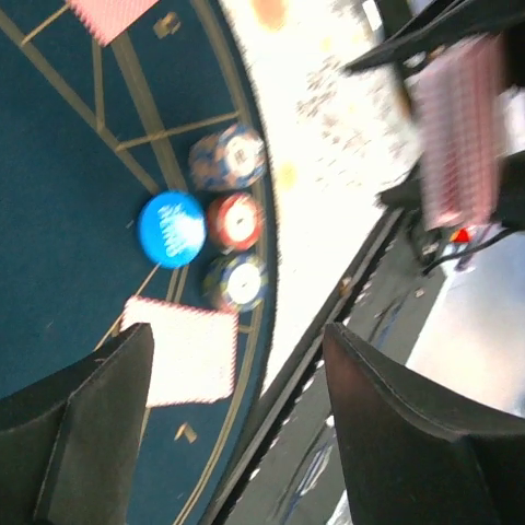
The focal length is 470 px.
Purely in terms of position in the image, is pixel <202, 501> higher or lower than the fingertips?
Pixel <202, 501> is lower in the image.
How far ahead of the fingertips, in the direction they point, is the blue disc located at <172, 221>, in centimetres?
The forward distance from the fingertips along the approach axis to the blue disc located at <172, 221> is 14.4 cm.
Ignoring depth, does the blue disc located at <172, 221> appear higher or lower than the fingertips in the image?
The blue disc located at <172, 221> is higher in the image.
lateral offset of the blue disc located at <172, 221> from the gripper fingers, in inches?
Taken left-right from the claw, the blue disc located at <172, 221> is located 1.9 in left.
